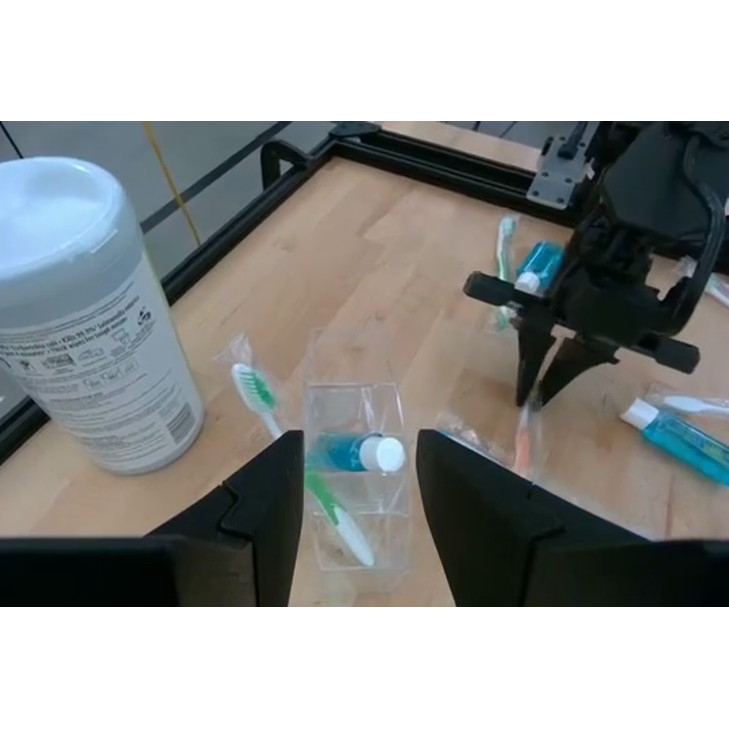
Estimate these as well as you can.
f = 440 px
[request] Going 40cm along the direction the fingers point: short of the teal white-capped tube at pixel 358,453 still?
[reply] No
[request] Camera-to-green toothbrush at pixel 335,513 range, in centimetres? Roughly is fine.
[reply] 34cm
